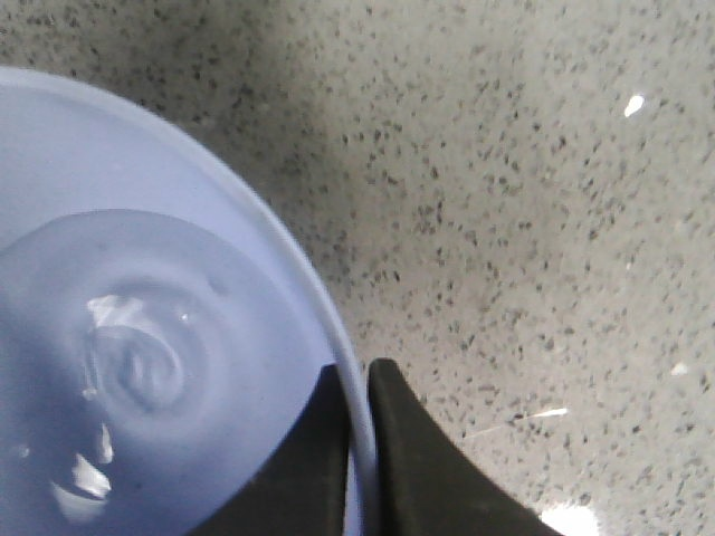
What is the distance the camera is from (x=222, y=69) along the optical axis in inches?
6.71

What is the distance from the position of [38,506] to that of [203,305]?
7.0cm

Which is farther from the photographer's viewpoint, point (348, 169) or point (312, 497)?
point (348, 169)

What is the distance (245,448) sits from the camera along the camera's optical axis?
6.06 inches

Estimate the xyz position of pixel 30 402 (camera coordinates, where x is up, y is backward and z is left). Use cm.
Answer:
(-4.0, -15.3, 9.2)

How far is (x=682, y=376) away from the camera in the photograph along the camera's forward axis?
0.522 ft

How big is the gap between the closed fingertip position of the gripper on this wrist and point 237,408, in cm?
5.3

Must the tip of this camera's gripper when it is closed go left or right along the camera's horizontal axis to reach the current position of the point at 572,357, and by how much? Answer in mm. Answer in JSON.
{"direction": "right", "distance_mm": 61}

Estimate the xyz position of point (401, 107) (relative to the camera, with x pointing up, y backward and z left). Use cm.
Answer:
(4.5, -16.7, -1.2)

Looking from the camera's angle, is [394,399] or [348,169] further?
[348,169]

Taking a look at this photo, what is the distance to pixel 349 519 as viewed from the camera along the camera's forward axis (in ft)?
0.34

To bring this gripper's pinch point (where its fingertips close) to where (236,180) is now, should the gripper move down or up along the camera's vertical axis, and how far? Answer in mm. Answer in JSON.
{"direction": "up", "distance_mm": 53}

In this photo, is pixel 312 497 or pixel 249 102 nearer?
pixel 312 497

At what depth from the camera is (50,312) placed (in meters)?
0.15

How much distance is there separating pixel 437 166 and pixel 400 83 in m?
0.03

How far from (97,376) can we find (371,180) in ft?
0.32

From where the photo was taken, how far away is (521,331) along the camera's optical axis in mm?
162

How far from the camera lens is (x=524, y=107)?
6.47 inches

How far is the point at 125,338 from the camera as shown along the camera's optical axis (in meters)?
0.15

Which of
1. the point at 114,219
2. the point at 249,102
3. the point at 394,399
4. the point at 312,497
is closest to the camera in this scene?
the point at 312,497

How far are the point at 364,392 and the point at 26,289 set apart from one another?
105 millimetres

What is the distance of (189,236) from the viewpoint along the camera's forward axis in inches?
5.92

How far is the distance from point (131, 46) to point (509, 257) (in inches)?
5.28

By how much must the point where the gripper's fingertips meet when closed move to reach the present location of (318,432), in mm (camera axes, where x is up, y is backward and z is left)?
(4, 32, 7)

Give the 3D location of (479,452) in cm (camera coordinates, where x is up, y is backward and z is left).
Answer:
(-5.8, -16.2, -3.5)

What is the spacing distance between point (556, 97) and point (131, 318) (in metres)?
0.14

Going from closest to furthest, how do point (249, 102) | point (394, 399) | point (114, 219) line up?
point (394, 399) → point (114, 219) → point (249, 102)
